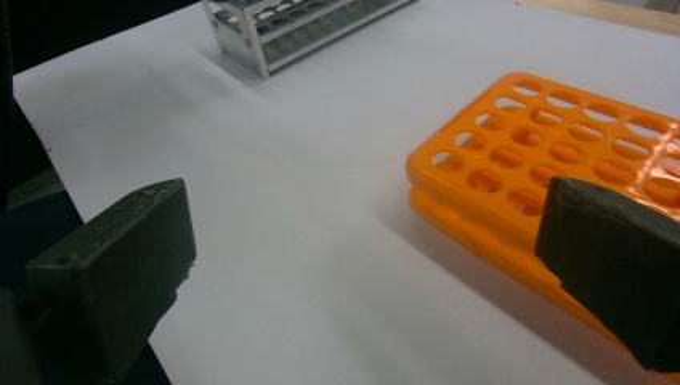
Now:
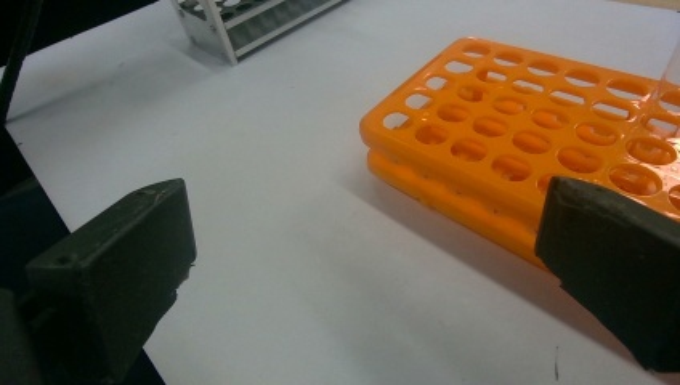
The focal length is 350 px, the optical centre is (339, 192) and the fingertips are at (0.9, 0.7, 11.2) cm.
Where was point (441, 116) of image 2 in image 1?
[492, 159]
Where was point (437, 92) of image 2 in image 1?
[488, 132]
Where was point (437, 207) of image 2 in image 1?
[482, 254]
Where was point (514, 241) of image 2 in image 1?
[559, 296]
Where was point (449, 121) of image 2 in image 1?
[500, 165]
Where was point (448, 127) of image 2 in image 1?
[499, 173]
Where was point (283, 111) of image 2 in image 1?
[317, 133]
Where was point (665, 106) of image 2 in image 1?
out of view
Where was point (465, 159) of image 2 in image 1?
[519, 210]
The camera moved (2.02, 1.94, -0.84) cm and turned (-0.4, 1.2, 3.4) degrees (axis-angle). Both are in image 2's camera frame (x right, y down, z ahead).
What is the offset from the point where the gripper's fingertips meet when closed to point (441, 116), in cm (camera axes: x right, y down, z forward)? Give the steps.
Match in image 1: (492, 159)
Lens distortion: small
With the camera's turn undone = (492, 159) rotated by (0.4, -1.2, -3.4) degrees = (481, 148)
Parallax in x = 481 - 441 = 40 px
Pixels from centre = 481 - 339 = 142 px
Depth = (focal length · move right - pixels from centre · move ahead) / parallax = (350 · 2.02 - 142 · (-0.84)) / 40 = (707 - (-119.28)) / 40 = 826.28 / 40 = 20.7 cm
Right of the camera = (x - centre x) · depth / focal length = (441 - 339) · 20.7 / 350 = 6.0 cm
Down from the camera = (y - centre y) · depth / focal length = (116 - 192) · 20.7 / 350 = -4.5 cm
From the fingertips = (right, down, depth) - fingertips = (6.0, -4.5, 20.7) - (0.9, 0.7, 11.2) = (5.1, -5.2, 9.5) cm
Between the fingers? no
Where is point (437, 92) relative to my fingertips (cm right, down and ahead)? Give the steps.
Match in image 1: (488, 132)
Lens distortion: small
With the camera's turn undone = (488, 132) rotated by (0.4, -1.2, -3.4) degrees = (476, 122)
Parallax in x = 476 - 437 = 39 px
Pixels from centre = 476 - 339 = 137 px
Depth = (focal length · move right - pixels from centre · move ahead) / parallax = (350 · 2.02 - 137 · (-0.84)) / 39 = (707 - (-115.08)) / 39 = 822.08 / 39 = 21.1 cm
Right of the camera = (x - centre x) · depth / focal length = (437 - 339) · 21.1 / 350 = 5.9 cm
Down from the camera = (y - centre y) · depth / focal length = (92 - 192) · 21.1 / 350 = -6.0 cm
From the fingertips = (right, down, depth) - fingertips = (5.9, -6.0, 21.1) - (0.9, 0.7, 11.2) = (5.0, -6.7, 9.9) cm
Between the fingers? no
